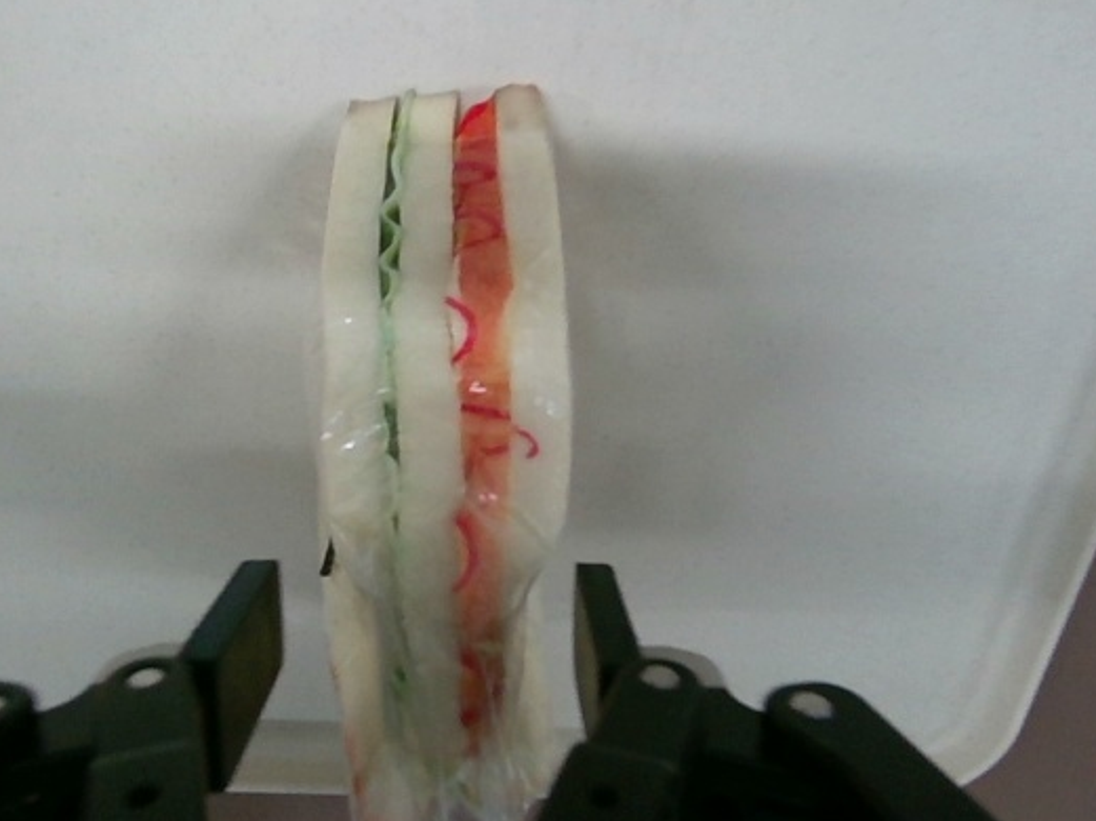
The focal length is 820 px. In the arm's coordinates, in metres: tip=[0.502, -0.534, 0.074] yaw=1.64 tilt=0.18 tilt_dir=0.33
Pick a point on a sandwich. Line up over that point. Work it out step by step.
Sandwich: at (442, 451)
Where the gripper would land: (431, 596)
Offset right in the picture: about 0.003 m
Offset up in the picture: about 0.039 m
Picture right, in the arm's axes = (cos(yaw), sin(yaw)) = (cos(1.64), sin(1.64)) = (-0.069, 0.998)
Picture up, in the arm's axes = (-sin(yaw), cos(yaw)) = (-0.998, -0.069)
Move = offset right * picture right + offset up * picture up = 0.003 * (-0.069, 0.998) + 0.039 * (-0.998, -0.069) = (-0.039, 0.000) m
Target = tip + move = (0.502, -0.534) + (-0.039, 0.000) = (0.463, -0.534) m
Length of the move = sqrt((-0.039)^2 + 0.000^2) = 0.039 m
Already lined up (within 0.02 m)? 0.039 >= 0.02, so no
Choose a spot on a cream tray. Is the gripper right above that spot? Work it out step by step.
Cream tray: at (64, 243)
Where the gripper would land: (431, 596)
Offset right in the picture: about -0.091 m
Offset up in the picture: about 0.058 m
Picture right, in the arm's axes = (cos(yaw), sin(yaw)) = (cos(1.64), sin(1.64)) = (-0.069, 0.998)
Picture up, in the arm's axes = (-sin(yaw), cos(yaw)) = (-0.998, -0.069)
Move = offset right * picture right + offset up * picture up = -0.091 * (-0.069, 0.998) + 0.058 * (-0.998, -0.069) = (-0.052, -0.095) m
Target = tip + move = (0.502, -0.534) + (-0.052, -0.095) = (0.450, -0.629) m
Length of the move = sqrt((-0.052)^2 + (-0.095)^2) = 0.108 m
Lined up (within 0.02 m)? 0.108 >= 0.02, so no
